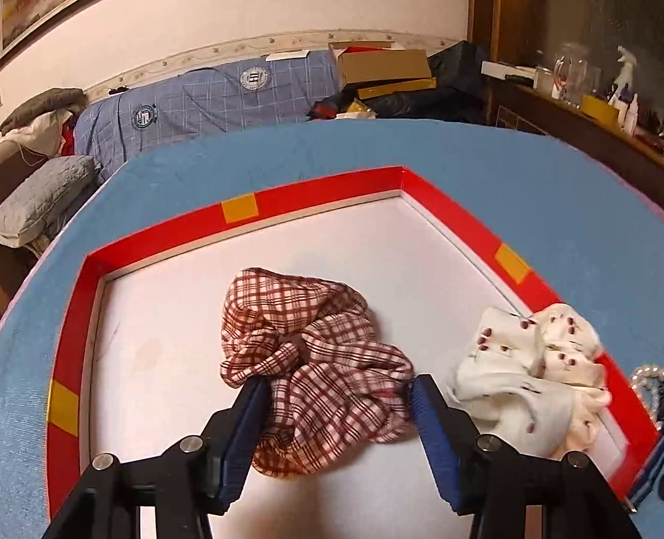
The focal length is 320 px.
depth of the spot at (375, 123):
18.3 in
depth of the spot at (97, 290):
7.0 in
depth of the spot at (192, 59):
51.0 in
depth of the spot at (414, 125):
18.3 in
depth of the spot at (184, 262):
8.1 in
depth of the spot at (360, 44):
50.3 in
